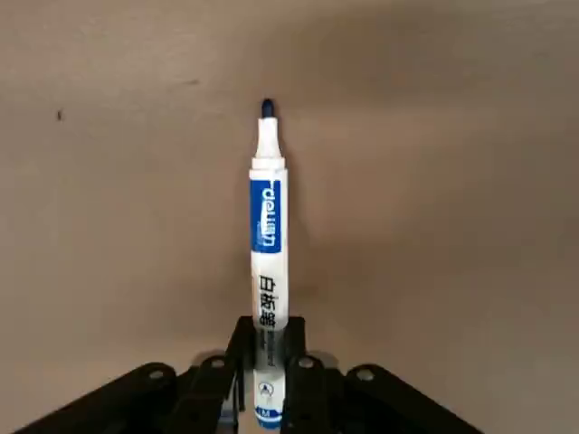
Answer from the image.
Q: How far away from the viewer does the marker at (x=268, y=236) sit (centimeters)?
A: From the viewpoint of this photo, the marker at (x=268, y=236) is 13.2 cm away.
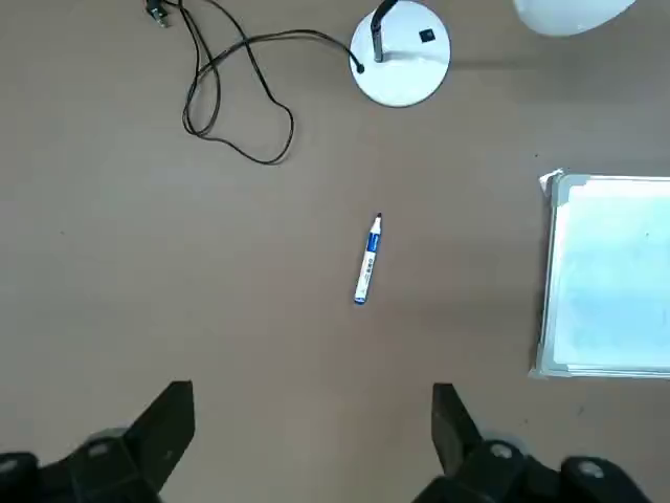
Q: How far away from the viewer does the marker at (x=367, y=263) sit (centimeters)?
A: From the viewpoint of this photo, the marker at (x=367, y=263) is 59.4 cm away.
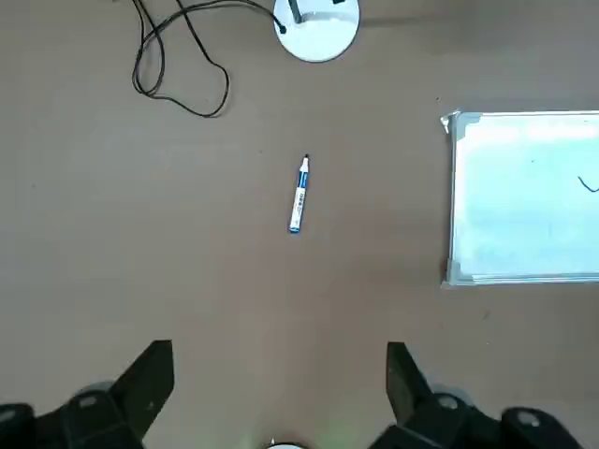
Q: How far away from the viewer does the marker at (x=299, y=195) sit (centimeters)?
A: From the viewpoint of this photo, the marker at (x=299, y=195) is 62.3 cm away.
